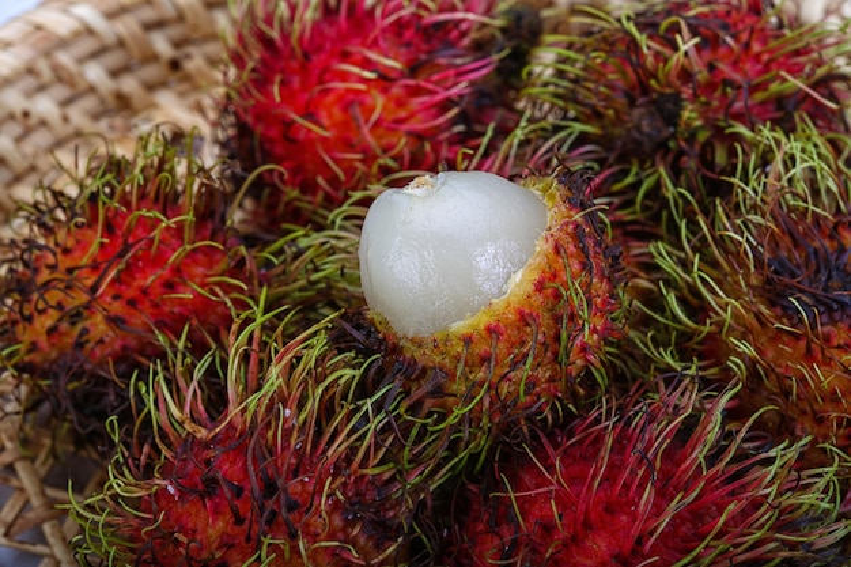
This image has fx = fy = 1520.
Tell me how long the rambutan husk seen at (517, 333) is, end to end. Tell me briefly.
Judging from the image, the rambutan husk seen at (517, 333) is about 38 mm long.
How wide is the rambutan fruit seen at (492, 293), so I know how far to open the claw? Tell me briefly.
Side to side, the width of the rambutan fruit seen at (492, 293) is about 39 mm.
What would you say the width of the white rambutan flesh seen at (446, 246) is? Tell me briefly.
The width of the white rambutan flesh seen at (446, 246) is 28 mm.
